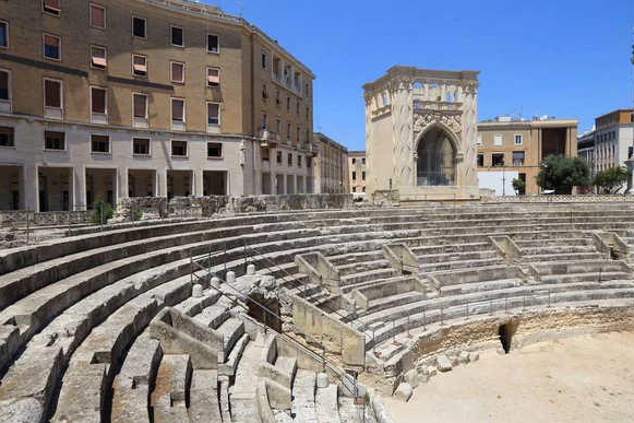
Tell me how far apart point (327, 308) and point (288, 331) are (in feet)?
5.35

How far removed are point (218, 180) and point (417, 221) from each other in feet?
58.3

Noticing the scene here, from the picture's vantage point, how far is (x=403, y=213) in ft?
66.8

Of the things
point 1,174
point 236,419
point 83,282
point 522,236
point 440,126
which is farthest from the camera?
point 440,126

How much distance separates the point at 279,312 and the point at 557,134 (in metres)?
54.2

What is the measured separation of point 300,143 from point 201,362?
34.7 meters

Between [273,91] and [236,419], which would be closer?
[236,419]

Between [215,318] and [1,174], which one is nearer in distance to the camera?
[215,318]

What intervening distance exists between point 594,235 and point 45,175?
91.3 feet

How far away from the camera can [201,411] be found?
18.2 ft

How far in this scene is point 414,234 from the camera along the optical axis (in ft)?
60.8

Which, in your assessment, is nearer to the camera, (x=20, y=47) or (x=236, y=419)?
(x=236, y=419)

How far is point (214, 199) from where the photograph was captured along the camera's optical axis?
18332 millimetres

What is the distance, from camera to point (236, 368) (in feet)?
25.6

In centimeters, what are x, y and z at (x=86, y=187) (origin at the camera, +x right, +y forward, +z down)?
(-1372, 2870, -143)

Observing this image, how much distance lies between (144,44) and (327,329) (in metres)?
23.1

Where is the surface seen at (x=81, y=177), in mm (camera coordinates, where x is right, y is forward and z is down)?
(-12523, 25591, -1798)

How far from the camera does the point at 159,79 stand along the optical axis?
28.4 metres

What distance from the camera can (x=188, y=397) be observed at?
6.01m

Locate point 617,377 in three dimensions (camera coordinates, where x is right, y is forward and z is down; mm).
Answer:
(7612, 12207, 4207)

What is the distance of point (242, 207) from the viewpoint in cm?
1889

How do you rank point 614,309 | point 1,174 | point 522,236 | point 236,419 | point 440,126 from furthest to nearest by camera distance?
1. point 440,126
2. point 1,174
3. point 522,236
4. point 614,309
5. point 236,419

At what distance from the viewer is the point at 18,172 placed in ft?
80.8
